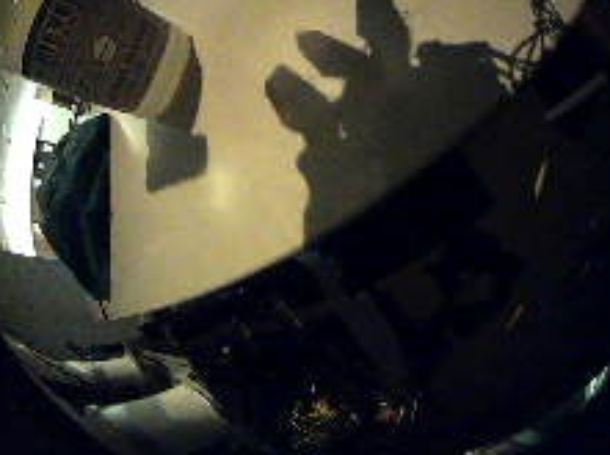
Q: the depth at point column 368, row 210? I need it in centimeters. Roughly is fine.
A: 7 cm.
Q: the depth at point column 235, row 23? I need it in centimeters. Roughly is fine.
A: 8 cm.
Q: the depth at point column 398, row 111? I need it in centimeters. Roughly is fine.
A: 6 cm.
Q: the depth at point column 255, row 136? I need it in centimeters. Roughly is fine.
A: 8 cm.
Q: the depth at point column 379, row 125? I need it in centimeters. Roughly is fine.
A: 6 cm.
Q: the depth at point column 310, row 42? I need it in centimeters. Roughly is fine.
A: 6 cm.
